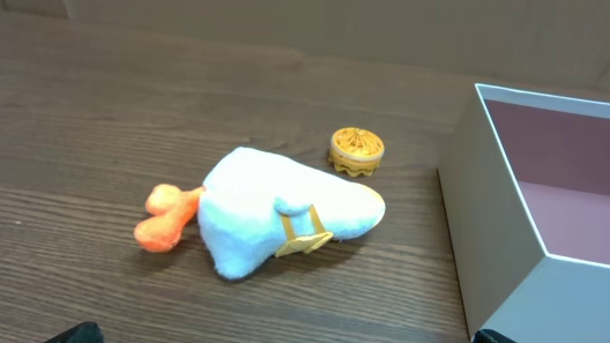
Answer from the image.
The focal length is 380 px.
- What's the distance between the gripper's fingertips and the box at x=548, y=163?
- 369 millimetres
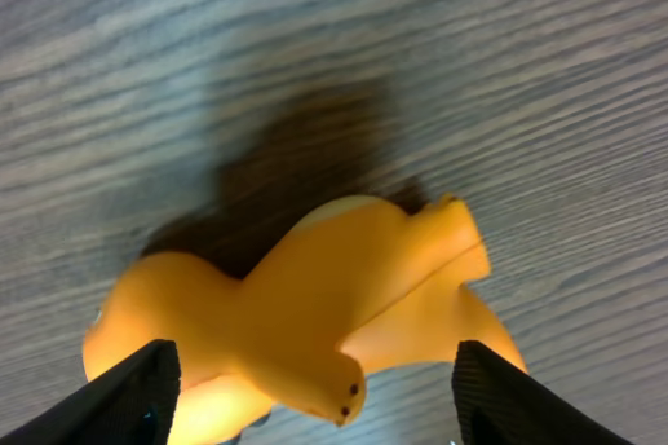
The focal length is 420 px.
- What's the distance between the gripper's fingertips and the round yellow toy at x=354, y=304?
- 28 millimetres
